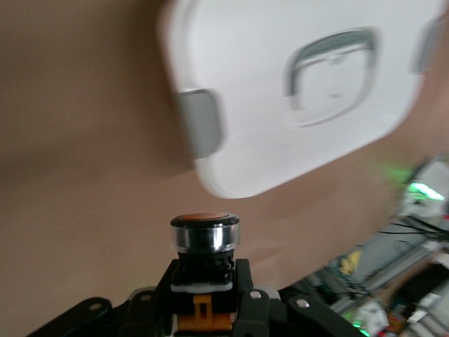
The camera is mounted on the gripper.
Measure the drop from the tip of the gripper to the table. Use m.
about 0.274 m
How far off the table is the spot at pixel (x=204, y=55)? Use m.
about 0.156 m
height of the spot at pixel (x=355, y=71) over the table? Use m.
about 0.155 m
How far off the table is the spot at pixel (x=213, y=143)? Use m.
about 0.157 m
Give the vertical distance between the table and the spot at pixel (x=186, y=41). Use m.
about 0.156 m
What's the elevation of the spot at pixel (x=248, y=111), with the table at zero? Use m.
about 0.156 m
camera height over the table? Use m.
about 0.369 m
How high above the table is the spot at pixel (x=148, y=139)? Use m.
about 0.000 m
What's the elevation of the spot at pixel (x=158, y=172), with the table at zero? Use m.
about 0.000 m
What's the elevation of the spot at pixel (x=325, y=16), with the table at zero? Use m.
about 0.155 m
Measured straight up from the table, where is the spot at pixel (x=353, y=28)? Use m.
about 0.155 m
